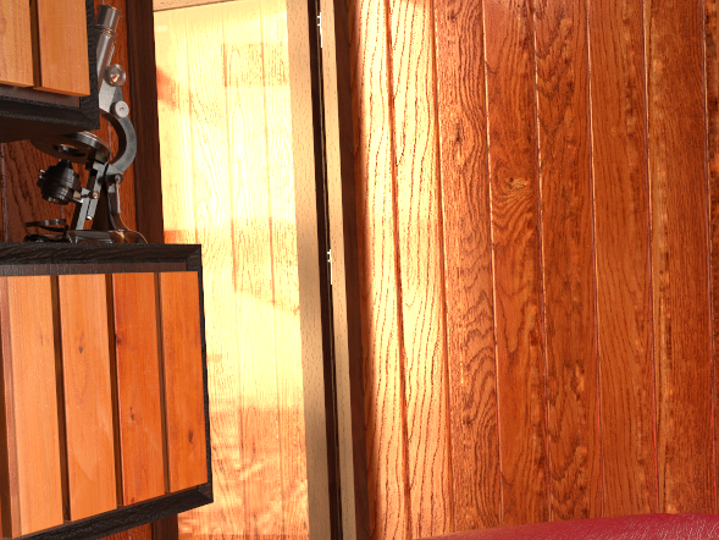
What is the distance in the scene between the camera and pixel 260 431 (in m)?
2.63

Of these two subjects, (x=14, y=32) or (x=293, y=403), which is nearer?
(x=14, y=32)

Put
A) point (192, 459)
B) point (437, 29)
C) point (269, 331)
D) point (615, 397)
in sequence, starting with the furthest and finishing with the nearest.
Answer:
point (269, 331) → point (437, 29) → point (615, 397) → point (192, 459)

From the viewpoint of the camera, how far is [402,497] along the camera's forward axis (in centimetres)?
252

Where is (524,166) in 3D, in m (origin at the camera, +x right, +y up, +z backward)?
(0.36, 0.22, -2.36)

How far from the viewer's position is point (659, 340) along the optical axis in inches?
86.9

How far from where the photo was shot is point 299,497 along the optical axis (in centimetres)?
259

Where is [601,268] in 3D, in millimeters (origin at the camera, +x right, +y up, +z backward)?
(508, 4, -2268)

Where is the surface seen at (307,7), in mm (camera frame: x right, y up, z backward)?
(-122, 613, -2566)

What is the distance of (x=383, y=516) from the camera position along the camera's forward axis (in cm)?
255

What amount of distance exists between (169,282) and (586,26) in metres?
1.18

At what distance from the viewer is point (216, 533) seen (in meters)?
2.68

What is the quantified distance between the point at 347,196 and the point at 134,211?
0.71m

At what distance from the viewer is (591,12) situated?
227cm

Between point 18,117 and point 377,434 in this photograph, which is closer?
point 18,117

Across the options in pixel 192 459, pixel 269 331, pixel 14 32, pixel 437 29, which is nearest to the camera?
pixel 14 32

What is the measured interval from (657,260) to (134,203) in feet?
3.44

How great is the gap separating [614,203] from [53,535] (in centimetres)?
136

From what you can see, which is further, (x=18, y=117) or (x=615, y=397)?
(x=615, y=397)

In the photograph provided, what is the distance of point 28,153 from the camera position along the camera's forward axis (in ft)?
5.70

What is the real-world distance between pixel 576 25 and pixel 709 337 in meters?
0.71

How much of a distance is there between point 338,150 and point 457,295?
44 centimetres

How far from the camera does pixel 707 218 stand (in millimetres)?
2156
